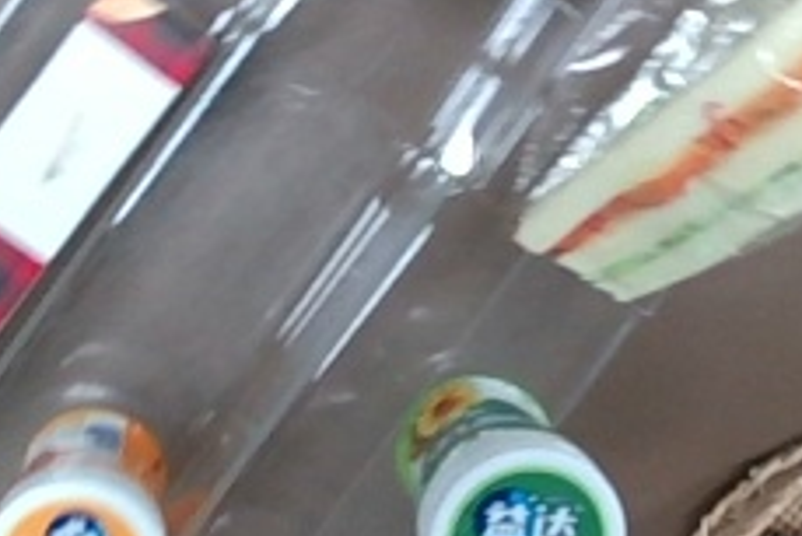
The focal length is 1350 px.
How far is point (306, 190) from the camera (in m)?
0.57
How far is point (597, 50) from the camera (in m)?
0.44
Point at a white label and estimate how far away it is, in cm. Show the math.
Position in the image: (85, 113)
Edge pixels: (0, 228), (132, 51)
Size in pixels = sqrt((132 - 0)**2 + (228 - 51)**2) = 221 px
Actual size ~ 7.4 cm
Depth = focal length * actual size / size in pixels = 1350 * 7.4 / 221 = 45.2 cm
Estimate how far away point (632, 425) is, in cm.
60.9
